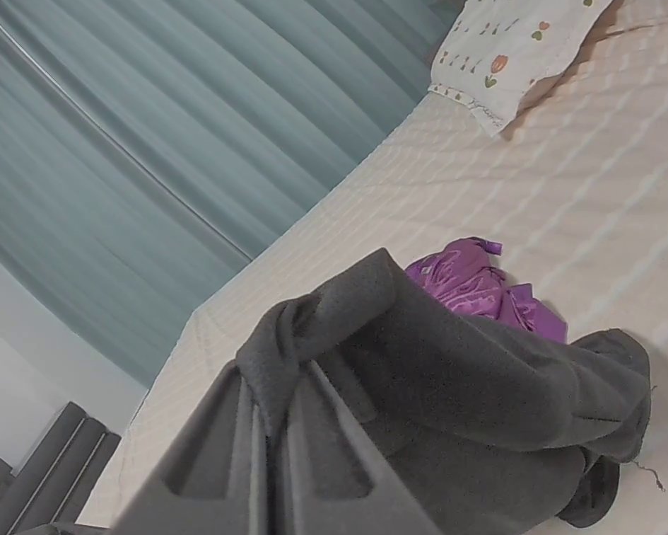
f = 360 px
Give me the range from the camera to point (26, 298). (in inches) 87.9 inches
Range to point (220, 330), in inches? 51.6 inches
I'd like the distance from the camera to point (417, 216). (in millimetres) 796 millimetres
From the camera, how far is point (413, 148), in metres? 1.042 metres
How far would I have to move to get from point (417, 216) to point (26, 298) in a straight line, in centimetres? 289.4 centimetres
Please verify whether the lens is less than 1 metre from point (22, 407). No
